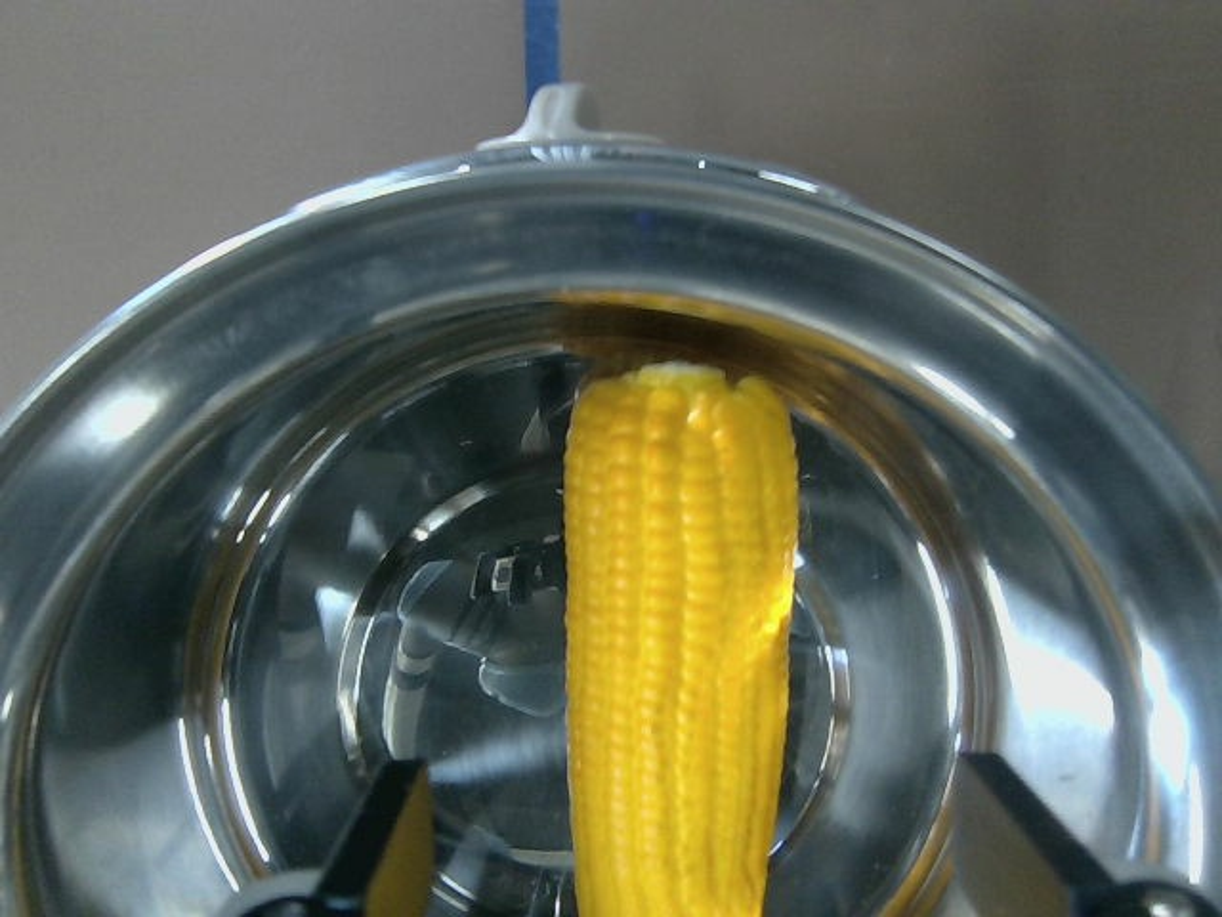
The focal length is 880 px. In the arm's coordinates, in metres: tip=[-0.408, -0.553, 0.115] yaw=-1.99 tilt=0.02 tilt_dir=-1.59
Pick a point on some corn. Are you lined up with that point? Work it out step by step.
Corn: pixel (680, 469)
Spot straight below the gripper: (676, 736)
Gap right in the image ≈ 0.001 m
Gap up in the image ≈ 0.054 m
Image right, in the arm's axes = (cos(yaw), sin(yaw)) = (cos(-1.99), sin(-1.99)) = (-0.407, -0.913)
Image up, in the arm's axes = (-sin(yaw), cos(yaw)) = (0.913, -0.407)
Move = gap right × image right + gap up × image up = 0.001 × (-0.407, -0.913) + 0.054 × (0.913, -0.407) = (0.049, -0.023) m
New position = tip + move = (-0.408, -0.553) + (0.049, -0.023) = (-0.359, -0.576) m
Distance to move = √(0.049² + (-0.023)²) = 0.054 m
Lined up (within 0.02 m)? 0.054 ≥ 0.02, so no
